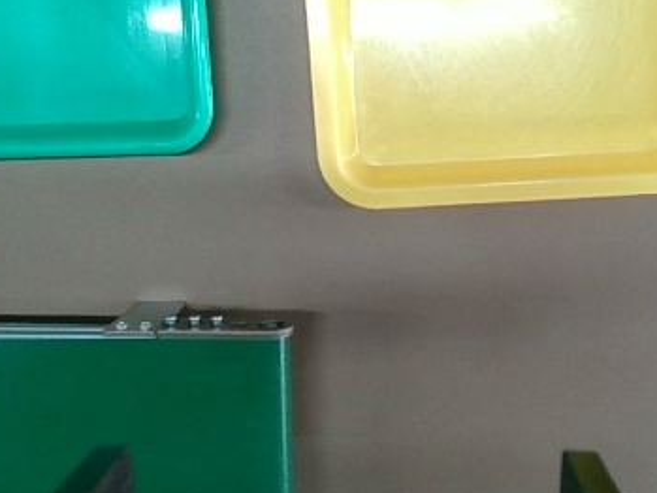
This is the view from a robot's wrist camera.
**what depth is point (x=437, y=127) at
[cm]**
Estimated at 47.9 cm.

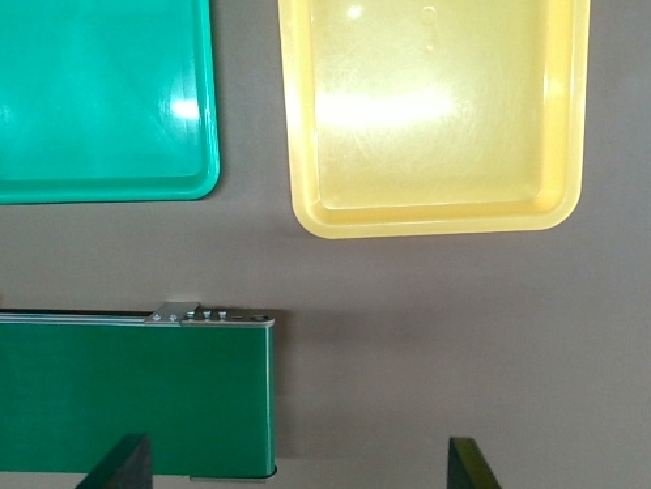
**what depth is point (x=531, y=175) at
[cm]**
Estimated at 48.1 cm.

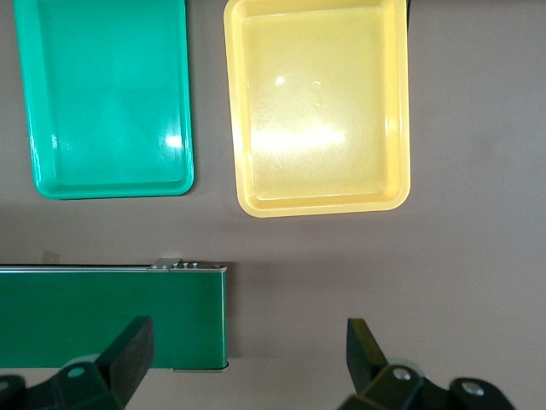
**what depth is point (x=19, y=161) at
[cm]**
Estimated at 53.2 cm.

